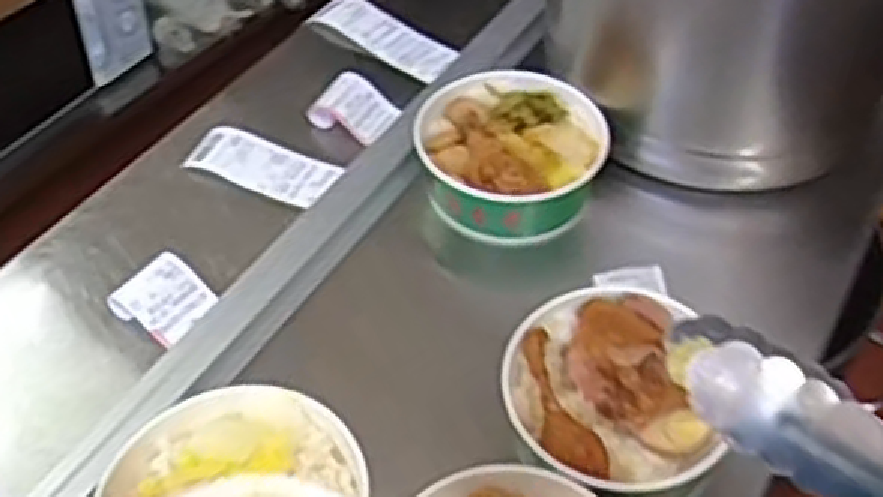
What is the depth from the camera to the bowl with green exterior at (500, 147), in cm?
91.7
